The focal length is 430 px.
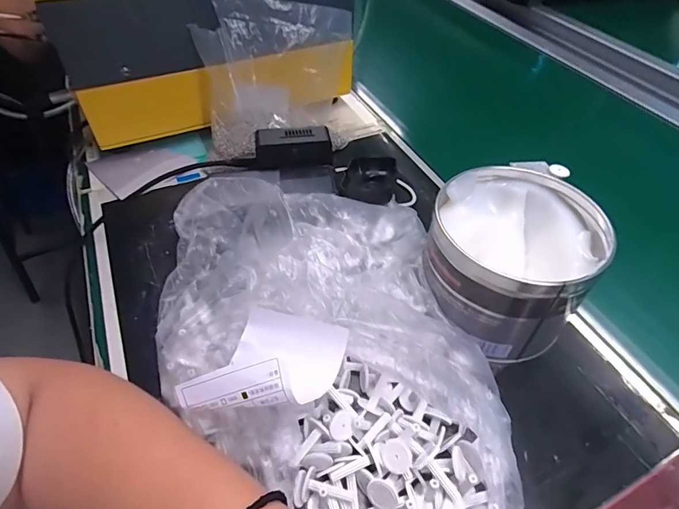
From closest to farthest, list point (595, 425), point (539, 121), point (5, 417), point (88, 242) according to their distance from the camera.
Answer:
point (5, 417) → point (595, 425) → point (88, 242) → point (539, 121)

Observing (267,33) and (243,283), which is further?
(267,33)

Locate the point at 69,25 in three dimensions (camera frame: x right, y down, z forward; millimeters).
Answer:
(-399, -340, 642)

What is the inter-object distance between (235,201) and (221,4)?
0.721 ft

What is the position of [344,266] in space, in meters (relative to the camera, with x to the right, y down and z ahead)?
(0.004, 0.010, 0.352)

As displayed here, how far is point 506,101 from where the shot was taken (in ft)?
5.651

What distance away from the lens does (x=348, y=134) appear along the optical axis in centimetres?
57.1

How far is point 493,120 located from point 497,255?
5.382 feet

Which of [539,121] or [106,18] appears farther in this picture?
[539,121]

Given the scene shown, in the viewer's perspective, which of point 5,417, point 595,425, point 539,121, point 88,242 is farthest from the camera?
point 539,121

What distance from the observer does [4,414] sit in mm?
233

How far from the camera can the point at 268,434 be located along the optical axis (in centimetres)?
27.3

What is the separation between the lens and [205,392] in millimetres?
254

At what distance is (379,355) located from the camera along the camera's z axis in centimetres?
27.9

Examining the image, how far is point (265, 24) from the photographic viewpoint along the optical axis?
46.5 cm

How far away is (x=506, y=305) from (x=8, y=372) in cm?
32.7

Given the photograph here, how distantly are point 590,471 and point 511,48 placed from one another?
5.170 feet

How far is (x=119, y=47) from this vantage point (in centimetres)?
68.2

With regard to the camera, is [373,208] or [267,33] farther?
[267,33]

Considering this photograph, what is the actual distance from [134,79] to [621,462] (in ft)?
1.843

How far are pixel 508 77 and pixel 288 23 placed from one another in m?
1.425

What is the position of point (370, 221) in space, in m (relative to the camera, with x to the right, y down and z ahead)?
(0.028, -0.029, 0.386)

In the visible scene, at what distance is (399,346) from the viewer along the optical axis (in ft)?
0.937
